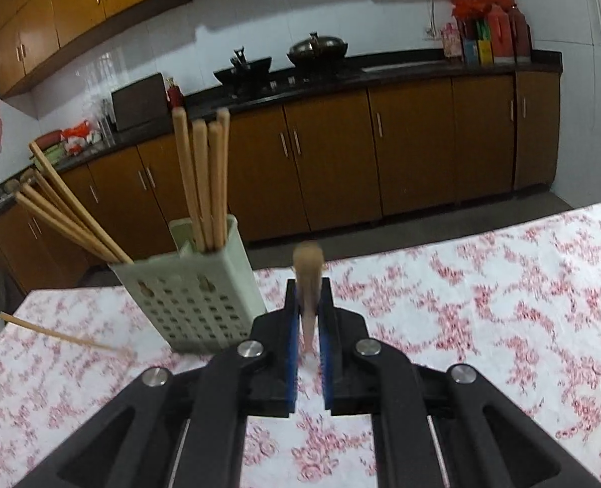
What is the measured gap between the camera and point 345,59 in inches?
62.87

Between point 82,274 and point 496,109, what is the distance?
8.675 feet

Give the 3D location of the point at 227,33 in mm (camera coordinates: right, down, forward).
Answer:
(-458, -1261, 1512)

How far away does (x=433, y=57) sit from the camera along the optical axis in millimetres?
1540

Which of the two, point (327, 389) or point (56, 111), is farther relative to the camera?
point (56, 111)

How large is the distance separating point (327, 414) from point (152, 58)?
2.133 meters

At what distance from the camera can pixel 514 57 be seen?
3.910 ft

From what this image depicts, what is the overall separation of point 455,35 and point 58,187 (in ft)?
6.690

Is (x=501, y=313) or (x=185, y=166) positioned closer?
(x=185, y=166)

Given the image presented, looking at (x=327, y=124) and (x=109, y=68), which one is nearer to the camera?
(x=327, y=124)

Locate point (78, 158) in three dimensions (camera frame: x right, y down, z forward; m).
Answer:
(-1.341, -0.472, 1.450)

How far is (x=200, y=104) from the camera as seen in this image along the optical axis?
1699 millimetres

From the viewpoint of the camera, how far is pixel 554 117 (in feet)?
3.888

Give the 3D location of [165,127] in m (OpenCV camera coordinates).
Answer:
(-0.652, -0.542, 1.299)

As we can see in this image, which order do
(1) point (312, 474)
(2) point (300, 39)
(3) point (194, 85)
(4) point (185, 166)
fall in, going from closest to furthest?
(4) point (185, 166) → (1) point (312, 474) → (2) point (300, 39) → (3) point (194, 85)

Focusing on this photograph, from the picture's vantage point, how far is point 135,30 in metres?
1.459

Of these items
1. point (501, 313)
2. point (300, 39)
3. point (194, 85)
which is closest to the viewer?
point (501, 313)

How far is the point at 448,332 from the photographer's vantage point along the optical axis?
11.53 inches

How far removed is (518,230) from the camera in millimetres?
393

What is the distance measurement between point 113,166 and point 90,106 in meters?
0.769

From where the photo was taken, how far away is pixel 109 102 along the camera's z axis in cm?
170.5

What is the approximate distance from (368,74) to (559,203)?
4.453 feet

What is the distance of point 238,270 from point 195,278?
0.133 feet
